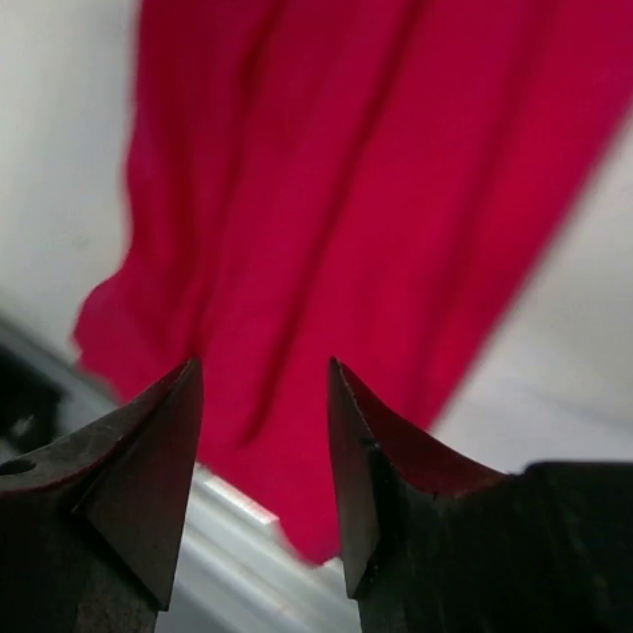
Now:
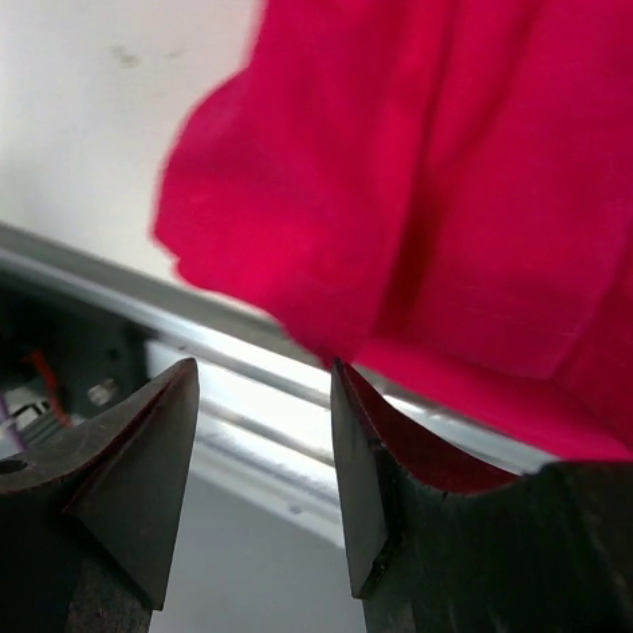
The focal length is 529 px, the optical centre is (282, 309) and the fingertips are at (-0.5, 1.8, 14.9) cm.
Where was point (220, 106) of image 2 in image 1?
[108, 291]
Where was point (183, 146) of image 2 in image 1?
[89, 301]
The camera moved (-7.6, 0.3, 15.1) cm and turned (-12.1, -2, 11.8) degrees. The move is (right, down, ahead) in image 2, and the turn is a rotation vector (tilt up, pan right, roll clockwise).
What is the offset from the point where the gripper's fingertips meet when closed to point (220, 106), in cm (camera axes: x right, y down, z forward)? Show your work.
Same point in image 1: (108, 291)
Lens distortion: small
With the camera's turn undone = (108, 291) rotated by (12.1, 2, -11.8) degrees = (113, 213)
Parallax in x = 113 - 220 = -107 px
Pixels from centre = 113 - 282 = -169 px
Depth = (focal length * move right - pixels from centre * move ahead) / parallax = (529 * (-7.6) - (-169) * 15.1) / (-107) = (-4020.4 - (-2551.9)) / (-107) = -1468.5 / (-107) = 13.7 cm
Right of the camera = (x - centre x) * depth / focal length = (220 - 282) * 13.7 / 529 = -1.6 cm
Down from the camera = (y - centre y) * depth / focal length = (106 - 309) * 13.7 / 529 = -5.3 cm
Offset = (right, down, depth) - fingertips = (-1.6, -5.3, 13.7) - (-0.5, 1.8, 14.9) = (-1.1, -7.1, -1.2) cm
Between the fingers? no
